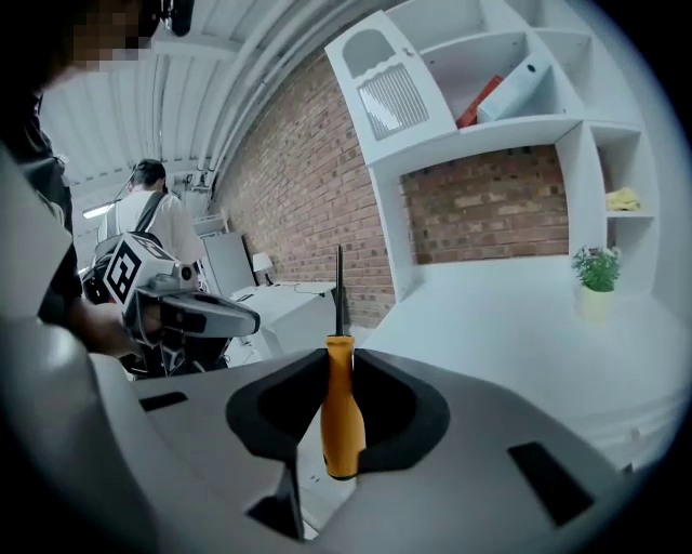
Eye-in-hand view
Q: What depth would a depth sensor at the camera report for the screwdriver at (342,416)?
A: 3.8 inches or so.
Q: what depth is the point at (345,357) at
A: Depth: 4.1 inches.
Q: How far off is the point at (355,275) from whoever took this picture?
A: The point at (355,275) sits about 42.8 inches away.
Q: Judge whether the point at (327,205) lies more than 53 inches away from the camera. Write 1 for yes and 0 for no.
A: 0
Q: Check which of the point at (285,341) and the point at (304,357) is farther from the camera.
A: Probably the point at (285,341).
